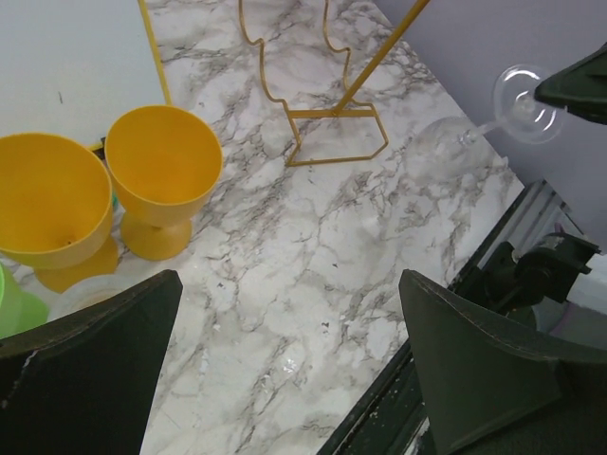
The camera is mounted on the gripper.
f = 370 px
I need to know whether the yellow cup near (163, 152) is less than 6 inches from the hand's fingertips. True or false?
false
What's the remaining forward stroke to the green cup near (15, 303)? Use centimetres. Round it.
3 centimetres
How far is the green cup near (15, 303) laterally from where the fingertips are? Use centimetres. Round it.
17 centimetres to the left
